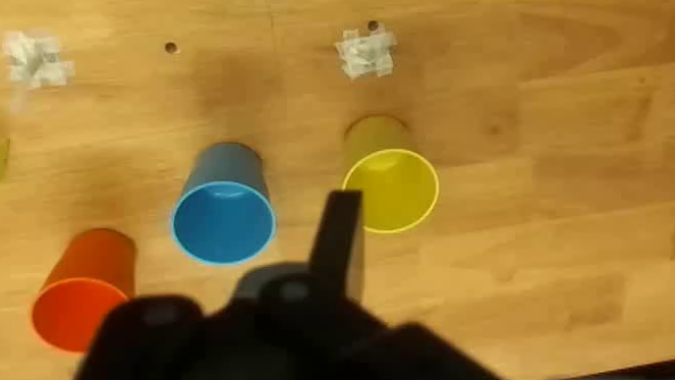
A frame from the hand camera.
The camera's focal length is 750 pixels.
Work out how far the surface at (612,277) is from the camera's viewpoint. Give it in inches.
30.2 inches
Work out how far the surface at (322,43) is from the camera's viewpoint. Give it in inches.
23.8 inches
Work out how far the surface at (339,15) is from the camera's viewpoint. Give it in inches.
23.3 inches
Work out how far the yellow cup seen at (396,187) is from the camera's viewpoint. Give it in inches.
24.9 inches
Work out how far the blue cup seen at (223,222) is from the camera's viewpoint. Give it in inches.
25.2 inches
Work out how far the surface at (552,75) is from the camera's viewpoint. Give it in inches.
25.1 inches
